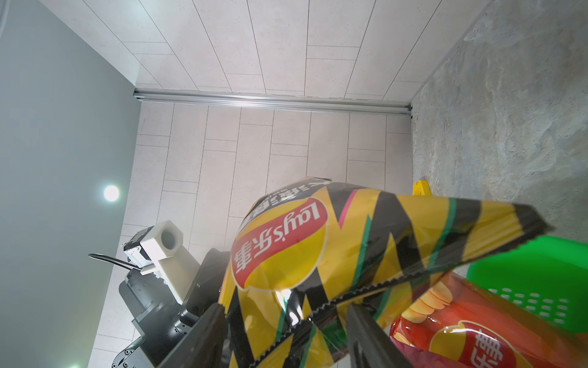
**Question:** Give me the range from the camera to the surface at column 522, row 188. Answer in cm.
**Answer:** ~29.3 cm

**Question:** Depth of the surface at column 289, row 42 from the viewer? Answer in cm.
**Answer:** ~51.5 cm

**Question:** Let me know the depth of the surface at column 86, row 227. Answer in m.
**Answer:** ~0.608 m

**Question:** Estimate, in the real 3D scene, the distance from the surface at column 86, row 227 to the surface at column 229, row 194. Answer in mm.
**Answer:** ~420 mm

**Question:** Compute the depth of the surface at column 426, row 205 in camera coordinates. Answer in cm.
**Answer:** ~8.3 cm

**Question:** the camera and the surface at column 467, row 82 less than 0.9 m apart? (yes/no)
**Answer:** yes

